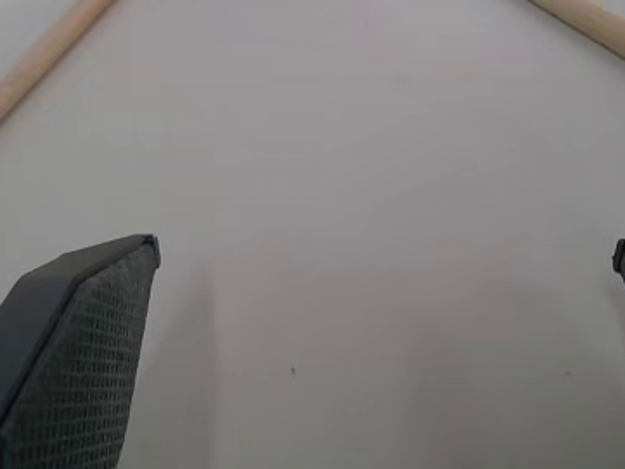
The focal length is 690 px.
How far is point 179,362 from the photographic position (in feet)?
0.375

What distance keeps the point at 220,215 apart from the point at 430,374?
0.179ft

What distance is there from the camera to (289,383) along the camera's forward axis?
0.361ft

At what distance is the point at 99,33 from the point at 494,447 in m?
0.164

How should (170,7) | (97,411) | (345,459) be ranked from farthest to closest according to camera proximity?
(170,7) > (345,459) > (97,411)

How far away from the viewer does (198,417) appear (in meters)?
0.107

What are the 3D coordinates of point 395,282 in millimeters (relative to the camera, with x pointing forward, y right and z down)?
(122, 15, 9)

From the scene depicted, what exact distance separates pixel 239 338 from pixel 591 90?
0.103 metres

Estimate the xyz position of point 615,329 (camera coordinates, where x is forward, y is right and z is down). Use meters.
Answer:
(0.109, 0.048, 0.015)

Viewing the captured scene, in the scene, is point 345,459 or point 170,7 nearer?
point 345,459

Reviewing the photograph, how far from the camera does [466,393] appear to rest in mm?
105

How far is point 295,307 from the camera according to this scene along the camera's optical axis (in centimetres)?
12.1

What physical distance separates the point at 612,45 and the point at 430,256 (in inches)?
3.52

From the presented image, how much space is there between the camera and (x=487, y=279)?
0.393ft

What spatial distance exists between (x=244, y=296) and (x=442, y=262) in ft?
0.118

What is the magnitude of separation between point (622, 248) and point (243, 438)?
0.063 meters

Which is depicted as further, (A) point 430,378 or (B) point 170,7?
(B) point 170,7

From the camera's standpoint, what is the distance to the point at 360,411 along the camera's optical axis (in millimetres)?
105

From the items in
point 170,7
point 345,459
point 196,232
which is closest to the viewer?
point 345,459

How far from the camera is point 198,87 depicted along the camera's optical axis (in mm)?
176

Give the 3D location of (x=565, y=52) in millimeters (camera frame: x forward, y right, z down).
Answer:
(172, 65, -47)

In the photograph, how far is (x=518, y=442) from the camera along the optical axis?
0.321 ft

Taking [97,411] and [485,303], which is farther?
[485,303]
